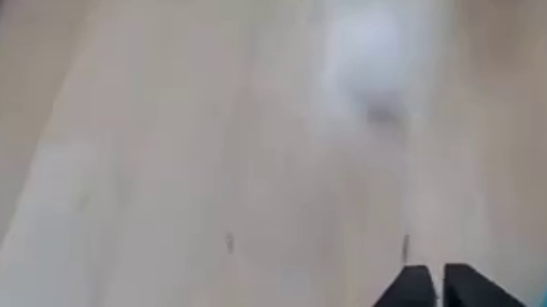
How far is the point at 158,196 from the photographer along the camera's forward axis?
0.992 ft

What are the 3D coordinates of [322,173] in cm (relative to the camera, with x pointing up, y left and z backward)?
(-1.1, -2.7, -32.4)

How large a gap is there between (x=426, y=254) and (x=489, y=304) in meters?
0.230

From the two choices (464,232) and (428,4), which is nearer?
(464,232)

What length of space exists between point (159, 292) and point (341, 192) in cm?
10.4

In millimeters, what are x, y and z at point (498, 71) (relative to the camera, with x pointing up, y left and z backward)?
(55, -151, -395)

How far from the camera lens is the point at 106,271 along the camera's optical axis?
10.89 inches

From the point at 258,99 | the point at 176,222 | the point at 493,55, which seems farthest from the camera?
the point at 493,55

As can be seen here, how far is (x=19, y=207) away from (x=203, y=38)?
0.457 feet

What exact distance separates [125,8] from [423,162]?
19.1 centimetres

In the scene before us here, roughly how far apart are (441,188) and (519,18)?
17.9 centimetres

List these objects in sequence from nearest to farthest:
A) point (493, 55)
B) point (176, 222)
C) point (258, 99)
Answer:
point (176, 222) → point (258, 99) → point (493, 55)

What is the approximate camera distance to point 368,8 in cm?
40.8

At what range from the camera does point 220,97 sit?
1.128ft

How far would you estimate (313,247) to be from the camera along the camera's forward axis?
0.297m

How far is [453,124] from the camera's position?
36.0 centimetres

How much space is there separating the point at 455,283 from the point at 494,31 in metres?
0.364

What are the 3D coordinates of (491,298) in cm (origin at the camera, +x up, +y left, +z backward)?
(-2.1, -3.2, -8.4)

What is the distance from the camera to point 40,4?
1.188 feet

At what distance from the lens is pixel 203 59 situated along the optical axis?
35.7 centimetres

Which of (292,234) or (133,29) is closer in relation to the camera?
(292,234)

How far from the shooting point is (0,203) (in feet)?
0.947

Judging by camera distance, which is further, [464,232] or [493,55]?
[493,55]
